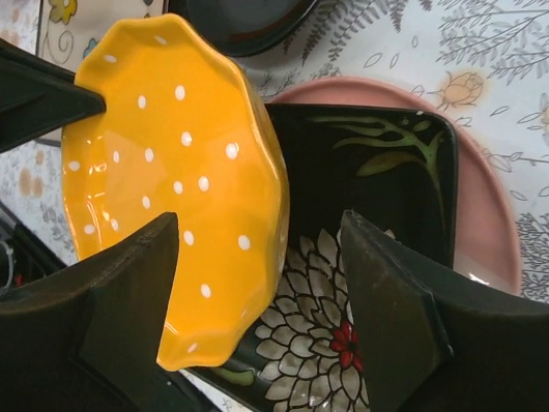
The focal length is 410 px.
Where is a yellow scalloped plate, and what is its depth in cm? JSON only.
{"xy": [183, 143], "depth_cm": 22.1}
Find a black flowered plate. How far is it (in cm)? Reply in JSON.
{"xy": [381, 163], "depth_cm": 22.1}
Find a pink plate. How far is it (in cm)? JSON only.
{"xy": [487, 252], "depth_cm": 20.5}
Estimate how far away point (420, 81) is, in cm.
23.0
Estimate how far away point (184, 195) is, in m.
0.223
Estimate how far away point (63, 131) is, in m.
0.278
